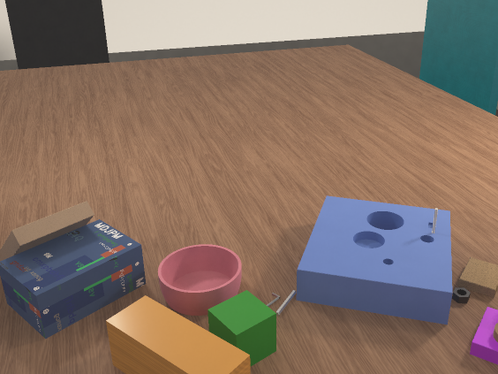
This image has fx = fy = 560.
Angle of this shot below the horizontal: 27 degrees
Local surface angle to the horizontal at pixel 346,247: 0 degrees
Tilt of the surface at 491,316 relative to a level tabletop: 0 degrees
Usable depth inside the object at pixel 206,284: 36 millimetres
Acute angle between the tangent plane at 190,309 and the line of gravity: 14 degrees
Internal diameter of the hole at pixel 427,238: 18 millimetres
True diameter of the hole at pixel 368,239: 43 millimetres
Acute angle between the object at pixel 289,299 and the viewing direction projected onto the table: 31 degrees
